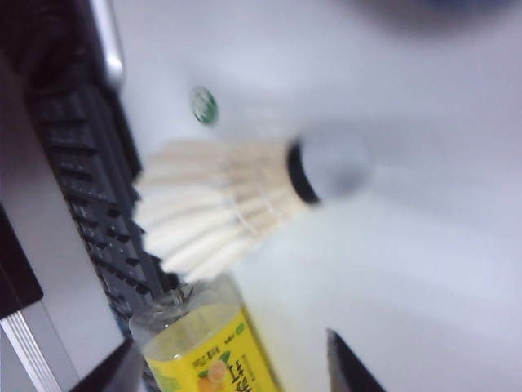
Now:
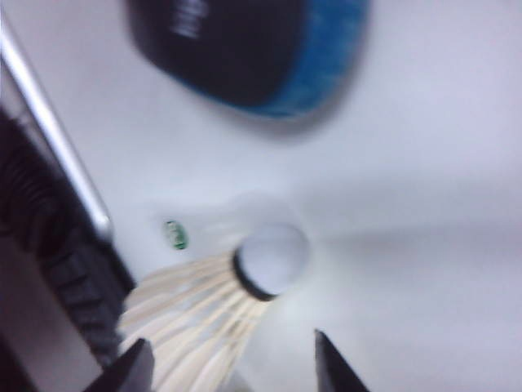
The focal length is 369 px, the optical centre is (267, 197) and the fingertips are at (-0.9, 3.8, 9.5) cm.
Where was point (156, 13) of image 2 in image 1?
out of view
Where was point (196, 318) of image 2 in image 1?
[229, 201]
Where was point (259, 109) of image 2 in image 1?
out of view
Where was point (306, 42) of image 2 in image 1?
out of view
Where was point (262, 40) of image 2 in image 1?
out of view
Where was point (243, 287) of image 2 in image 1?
[290, 183]
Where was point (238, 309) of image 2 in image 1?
[276, 204]
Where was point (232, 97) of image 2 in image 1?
out of view
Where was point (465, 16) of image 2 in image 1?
out of view
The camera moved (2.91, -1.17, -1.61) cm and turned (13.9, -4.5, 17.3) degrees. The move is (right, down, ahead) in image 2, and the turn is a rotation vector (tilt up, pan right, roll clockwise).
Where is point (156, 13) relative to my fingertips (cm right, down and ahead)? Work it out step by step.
In image 1: out of view, so can't triangulate
Depth ~ 9.2 cm
Right of the camera = (x - centre x) * depth / focal length = (156 - 267) * 9.2 / 369 = -2.8 cm
Down from the camera = (y - centre y) * depth / focal length = (13 - 197) * 9.2 / 369 = -4.6 cm
From the fingertips = (right, down, depth) - fingertips = (-2.8, -4.6, 9.2) - (-0.9, 3.8, 9.5) = (-1.9, -8.4, -0.3) cm
Is that point where the fingertips would close? no
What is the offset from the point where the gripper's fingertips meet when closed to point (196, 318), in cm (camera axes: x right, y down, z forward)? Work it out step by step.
In image 1: (229, 201)
Lens distortion: small
Without the rotation = (229, 201) rotated by (-13.9, 4.5, -17.3) degrees = (274, 298)
Disparity in x = 274 - 196 = 78 px
Pixels from centre = 274 - 267 = 7 px
Depth = (focal length * move right - pixels from centre * move ahead) / disparity = (369 * 2.91 - 7 * (-1.61)) / 78 = (1073.79 - (-11.27)) / 78 = 1085.06 / 78 = 13.9 cm
Right of the camera = (x - centre x) * depth / focal length = (196 - 267) * 13.9 / 369 = -2.7 cm
Down from the camera = (y - centre y) * depth / focal length = (318 - 197) * 13.9 / 369 = 4.6 cm
From the fingertips = (right, down, depth) - fingertips = (-2.7, 4.6, 13.9) - (-0.9, 3.8, 9.5) = (-1.8, 0.8, 4.4) cm
Is that point where the fingertips would close? no
